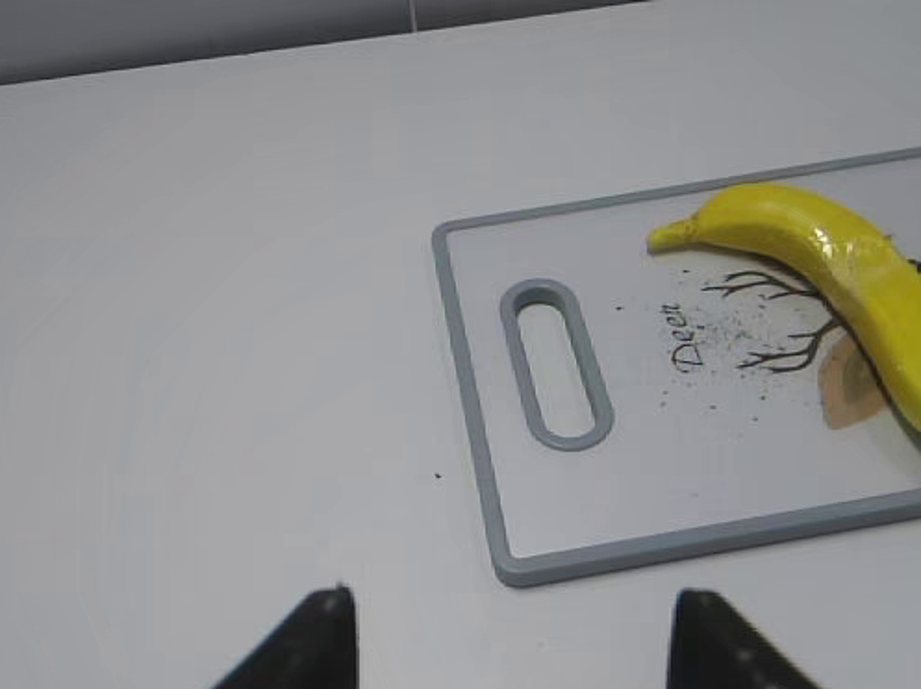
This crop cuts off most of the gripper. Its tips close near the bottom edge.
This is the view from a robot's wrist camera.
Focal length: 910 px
Moving straight along its axis, the tool tip reaches the level of the board seen at (x=740, y=425) after 285mm.
